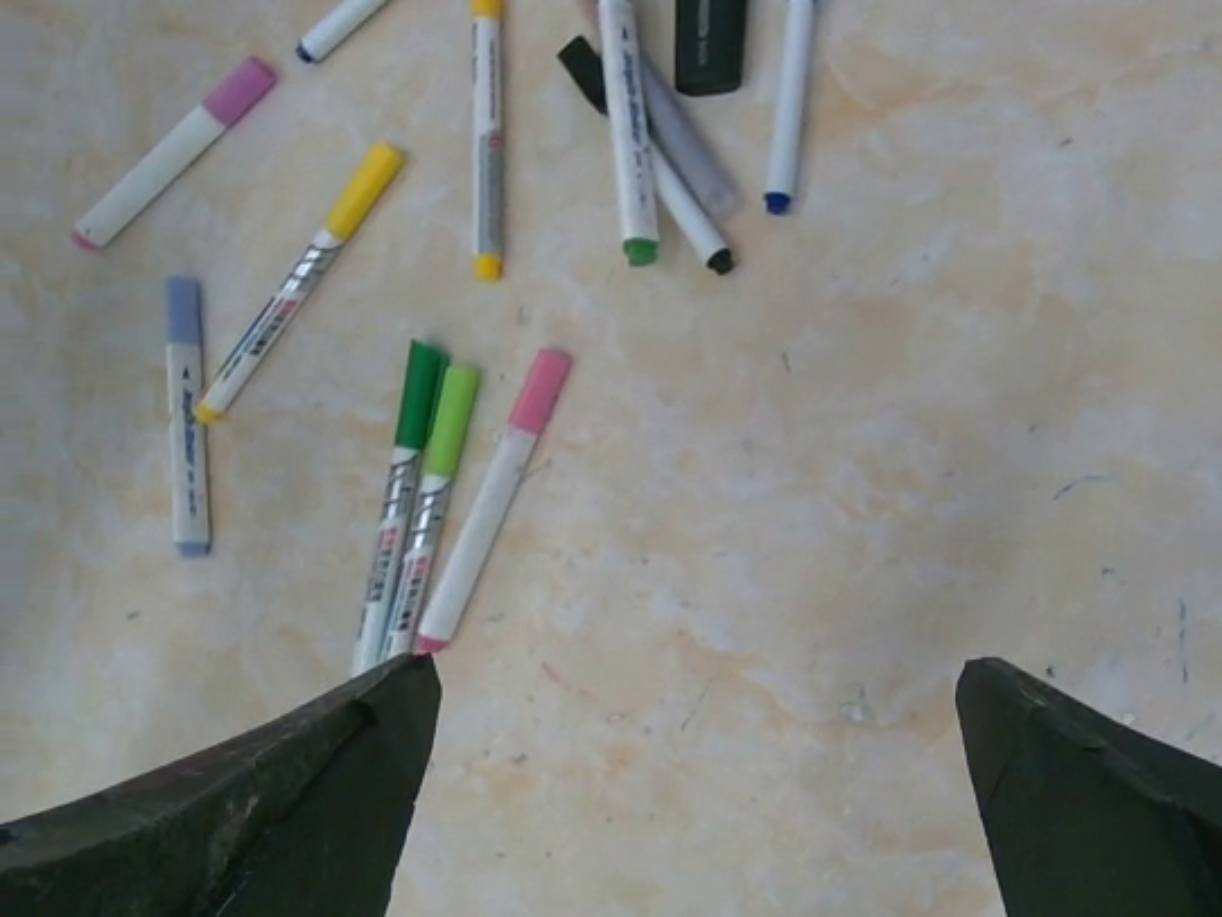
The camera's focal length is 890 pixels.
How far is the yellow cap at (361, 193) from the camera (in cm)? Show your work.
Physical size ≈ 4.2 cm
Edges: (335, 233), (393, 146)
Apparent size = √((393 − 335)² + (233 − 146)²) = 105 px
Depth = focal length × physical size ÷ apparent size = 890 × 4.2 ÷ 105 = 35.6 cm
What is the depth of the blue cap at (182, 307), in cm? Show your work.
Physical size ≈ 3.0 cm
Edges: (182, 276), (182, 344)
Apparent size = 344 − 276 = 68 px
Depth = focal length × physical size ÷ apparent size = 890 × 3.0 ÷ 68 = 39.3 cm
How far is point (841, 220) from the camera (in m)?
0.298
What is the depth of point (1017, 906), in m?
0.124
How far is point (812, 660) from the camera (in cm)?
29.8
